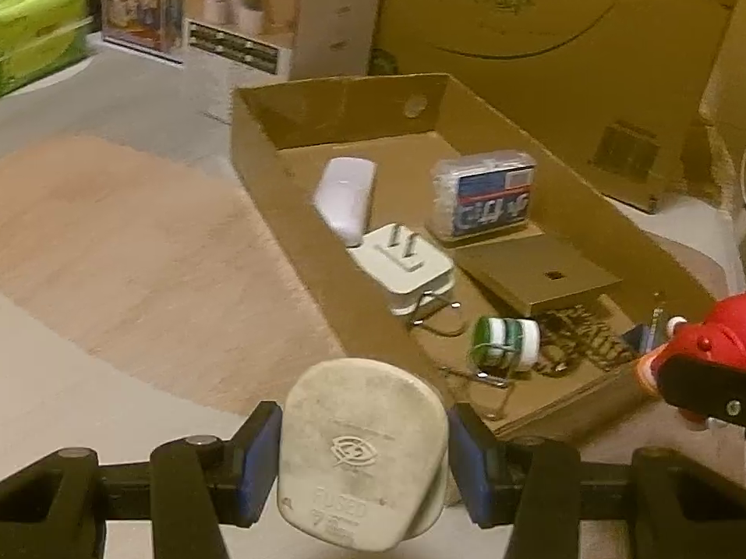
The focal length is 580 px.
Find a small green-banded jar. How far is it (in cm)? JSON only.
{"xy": [502, 341], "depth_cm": 32.2}
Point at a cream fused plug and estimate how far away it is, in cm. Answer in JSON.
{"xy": [359, 458], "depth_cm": 13.2}
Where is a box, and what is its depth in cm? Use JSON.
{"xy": [259, 145], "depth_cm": 38.5}
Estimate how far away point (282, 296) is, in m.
0.36
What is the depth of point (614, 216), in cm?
38.8
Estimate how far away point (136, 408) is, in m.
0.28
